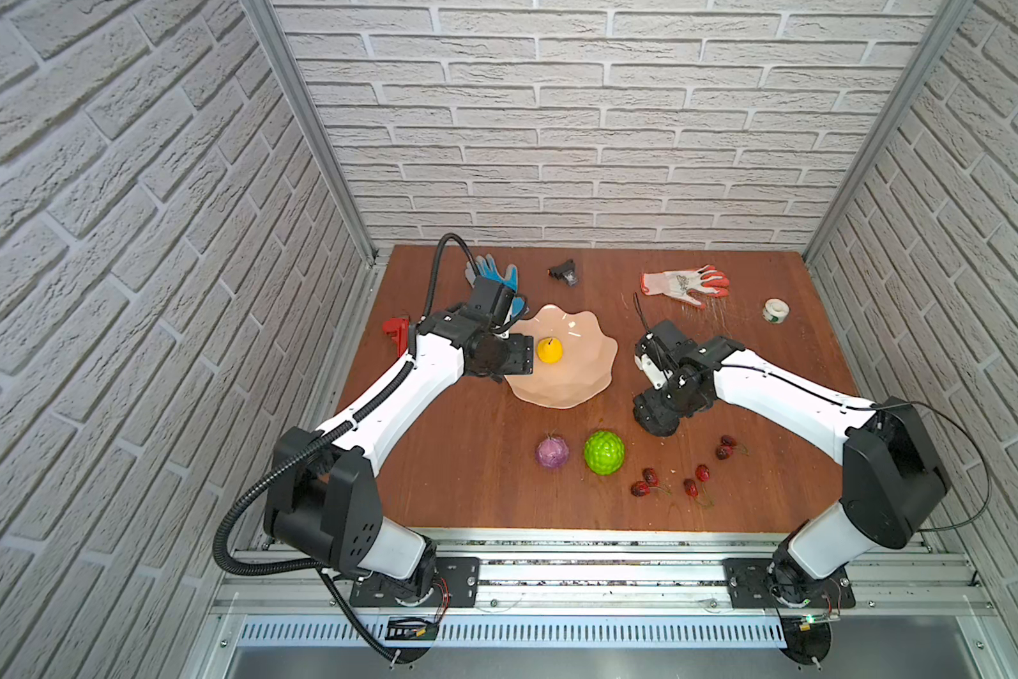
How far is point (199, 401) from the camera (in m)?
0.694
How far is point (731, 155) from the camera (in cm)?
106.7
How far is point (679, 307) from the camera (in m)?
1.140
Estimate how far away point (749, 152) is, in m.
1.062
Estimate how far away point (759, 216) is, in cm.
120.7
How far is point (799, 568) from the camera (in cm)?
65.0
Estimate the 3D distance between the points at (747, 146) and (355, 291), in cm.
102.9
